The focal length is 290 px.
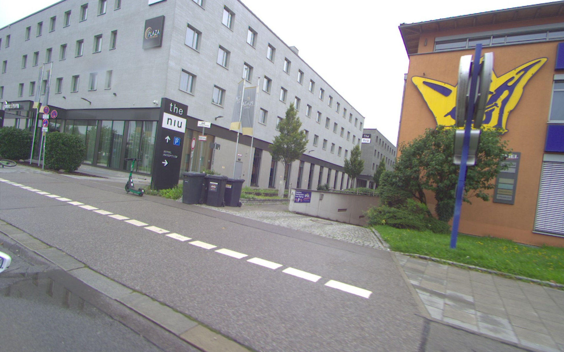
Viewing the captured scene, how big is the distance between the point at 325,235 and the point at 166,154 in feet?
24.6

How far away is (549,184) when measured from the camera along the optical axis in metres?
11.5

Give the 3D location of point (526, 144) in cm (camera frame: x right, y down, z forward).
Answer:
(991, -154, 1181)

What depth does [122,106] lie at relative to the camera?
22079mm

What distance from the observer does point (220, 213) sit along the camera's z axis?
28.0 ft

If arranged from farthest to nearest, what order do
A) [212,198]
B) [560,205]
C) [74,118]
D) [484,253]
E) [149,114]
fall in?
[74,118] → [149,114] → [560,205] → [212,198] → [484,253]

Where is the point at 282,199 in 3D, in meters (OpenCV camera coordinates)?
(-0.06, 0.84, 16.33)

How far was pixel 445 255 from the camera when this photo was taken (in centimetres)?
608

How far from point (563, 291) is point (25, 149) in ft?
95.7

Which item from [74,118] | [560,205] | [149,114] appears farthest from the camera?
[74,118]

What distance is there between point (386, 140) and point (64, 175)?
72.9m

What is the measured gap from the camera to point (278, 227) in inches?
292

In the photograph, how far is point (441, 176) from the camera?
10.8 m

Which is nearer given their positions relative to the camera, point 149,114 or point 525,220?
point 525,220

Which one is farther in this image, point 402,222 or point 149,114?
point 149,114

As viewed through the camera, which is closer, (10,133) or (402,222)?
(402,222)

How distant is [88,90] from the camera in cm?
2486

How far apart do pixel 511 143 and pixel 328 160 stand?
3270cm

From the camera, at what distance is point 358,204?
811 inches

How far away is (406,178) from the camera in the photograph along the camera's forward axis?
37.6 feet

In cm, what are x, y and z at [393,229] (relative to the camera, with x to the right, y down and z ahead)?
(331, 132, 869)

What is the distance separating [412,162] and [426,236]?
3777mm

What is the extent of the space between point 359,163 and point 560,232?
23.1 meters
